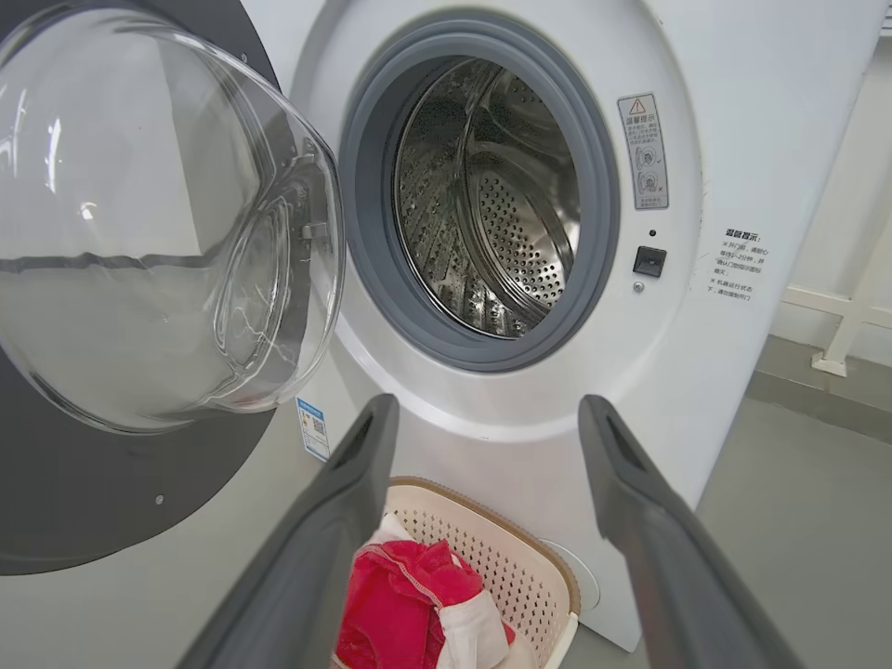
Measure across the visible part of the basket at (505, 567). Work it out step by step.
Real span ≈ 24.2 cm
Endpoints: (419, 479), (573, 637)
Span in the image = √((573 - 419)² + (637 - 479)²) = 221 px
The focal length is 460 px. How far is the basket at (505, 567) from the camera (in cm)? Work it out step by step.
Distance from the camera = focal length × real span / span in the image = 460 × 24.2 / 221 = 50.4 cm
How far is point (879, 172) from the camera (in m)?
0.868
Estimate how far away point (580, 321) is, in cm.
41.7
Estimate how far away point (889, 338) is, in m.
1.000
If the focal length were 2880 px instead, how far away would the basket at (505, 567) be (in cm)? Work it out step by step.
Distance from the camera = focal length × real span / span in the image = 2880 × 24.2 / 221 = 315.4 cm
